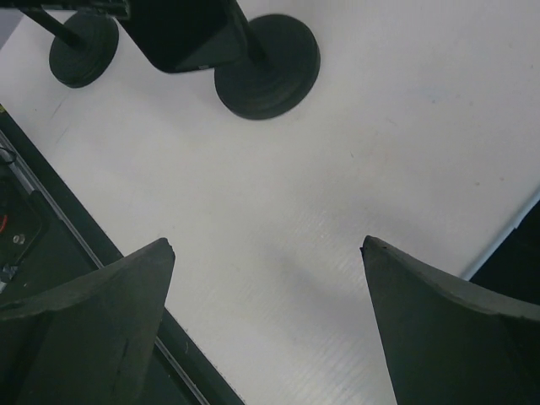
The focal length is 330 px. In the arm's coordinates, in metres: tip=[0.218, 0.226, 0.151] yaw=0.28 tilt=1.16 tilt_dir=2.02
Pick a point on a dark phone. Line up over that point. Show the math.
Dark phone: at (184, 35)
Spot straight below the gripper: (328, 265)
Gap right in the picture ≈ -0.065 m
Gap up in the picture ≈ 0.144 m
Picture right, in the arm's axes = (cos(yaw), sin(yaw)) = (cos(0.28), sin(0.28)) = (0.961, 0.276)
Picture up, in the arm's axes = (-sin(yaw), cos(yaw)) = (-0.276, 0.961)
Move = gap right · picture right + gap up · picture up = -0.065 · (0.961, 0.276) + 0.144 · (-0.276, 0.961) = (-0.102, 0.120) m
Target = tip + move = (0.218, 0.226) + (-0.102, 0.120) = (0.116, 0.346) m
Distance to move = √((-0.102)² + 0.120²) = 0.157 m
Lined up before the move (within 0.02 m)? 0.157 ≥ 0.02, so no
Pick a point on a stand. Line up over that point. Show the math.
Stand: at (85, 44)
Spot straight below the gripper: (328, 265)
Gap right in the picture ≈ -0.301 m
Gap up in the picture ≈ 0.292 m
Picture right, in the arm's axes = (cos(yaw), sin(yaw)) = (cos(0.28), sin(0.28)) = (0.961, 0.276)
Picture up, in the arm's axes = (-sin(yaw), cos(yaw)) = (-0.276, 0.961)
Move = gap right · picture right + gap up · picture up = -0.301 · (0.961, 0.276) + 0.292 · (-0.276, 0.961) = (-0.370, 0.198) m
Target = tip + move = (0.218, 0.226) + (-0.370, 0.198) = (-0.152, 0.424) m
Distance to move = √((-0.370)² + 0.198²) = 0.420 m
Lined up before the move (within 0.02 m)? 0.420 ≥ 0.02, so no
